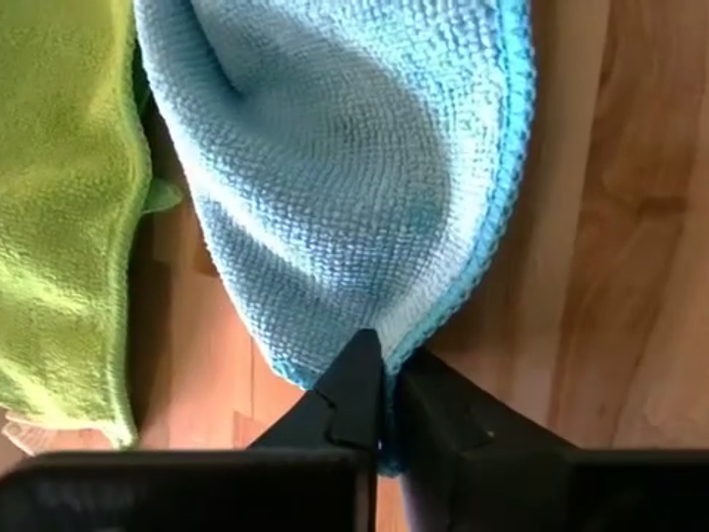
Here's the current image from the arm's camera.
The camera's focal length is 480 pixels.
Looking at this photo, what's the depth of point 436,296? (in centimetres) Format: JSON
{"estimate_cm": 9.2}
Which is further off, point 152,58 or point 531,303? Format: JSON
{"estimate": "point 152,58"}
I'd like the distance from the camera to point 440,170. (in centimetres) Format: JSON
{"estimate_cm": 9.3}
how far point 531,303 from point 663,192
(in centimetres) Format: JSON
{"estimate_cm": 2.7}
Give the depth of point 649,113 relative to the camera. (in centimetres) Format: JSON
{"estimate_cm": 7.5}
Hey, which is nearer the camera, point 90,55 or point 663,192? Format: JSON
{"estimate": "point 663,192"}
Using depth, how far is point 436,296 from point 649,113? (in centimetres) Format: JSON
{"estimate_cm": 4.6}
